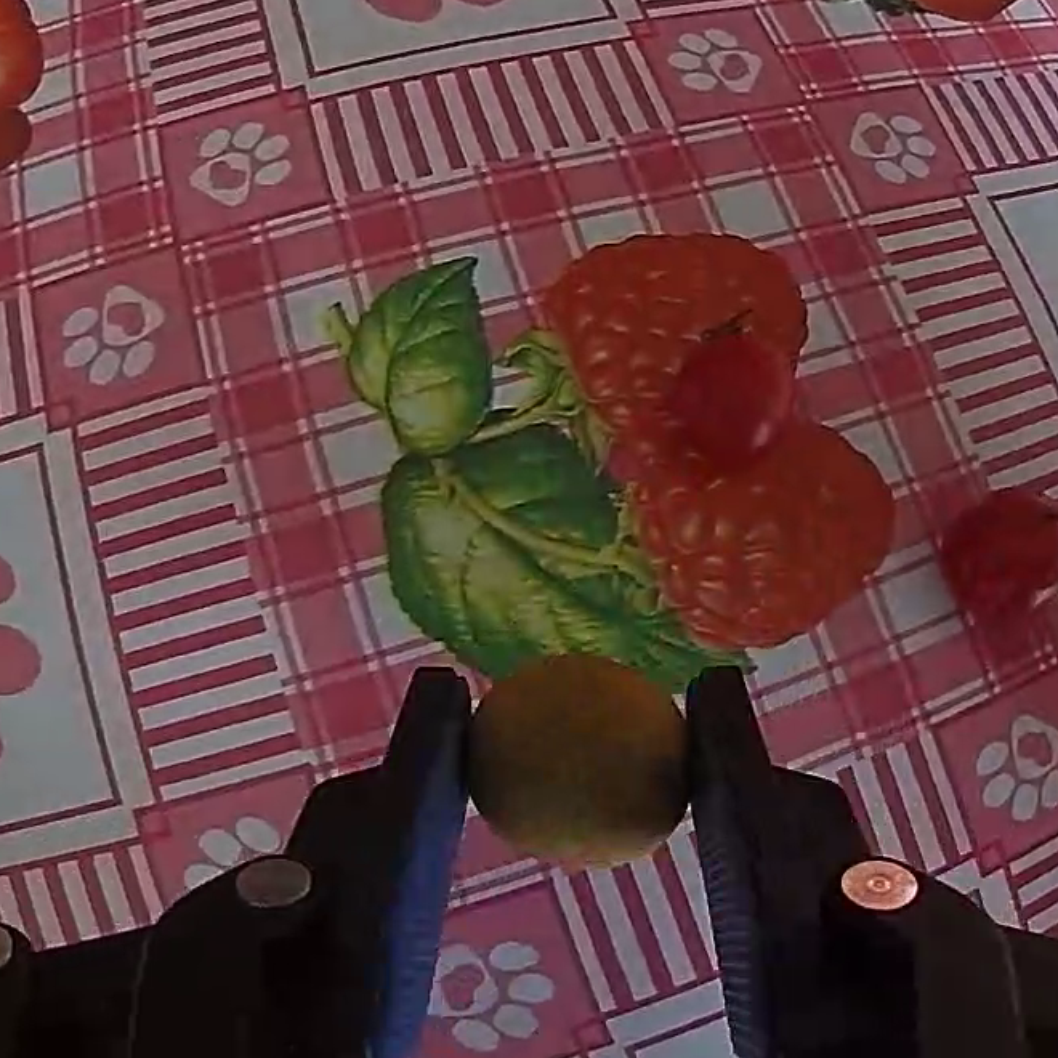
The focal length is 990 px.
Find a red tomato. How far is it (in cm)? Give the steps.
Location: (733, 385)
Edge pixels: (694, 454), (767, 344)
Size in pixels = √((767 − 694)² + (454 − 344)²) = 132 px
Physical size ≈ 2.1 cm
Depth = focal length × physical size / size in pixels = 990 × 2.1 / 132 = 15.8 cm
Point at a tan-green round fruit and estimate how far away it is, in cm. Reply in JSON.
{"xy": [573, 739], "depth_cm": 10.8}
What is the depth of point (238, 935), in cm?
6.9
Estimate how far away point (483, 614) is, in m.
0.15
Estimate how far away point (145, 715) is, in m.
0.14
